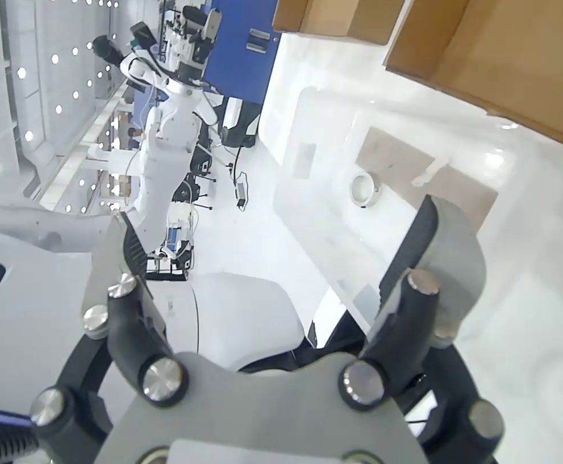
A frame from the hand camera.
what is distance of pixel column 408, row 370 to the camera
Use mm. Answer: I'd say 70 millimeters.
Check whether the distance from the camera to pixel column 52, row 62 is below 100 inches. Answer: no
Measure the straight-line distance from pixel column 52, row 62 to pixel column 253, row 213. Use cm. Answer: Somewhere around 509.9 centimeters.
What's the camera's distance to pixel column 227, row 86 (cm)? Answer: Estimated at 130.9 centimeters.
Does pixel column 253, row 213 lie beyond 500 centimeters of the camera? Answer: no
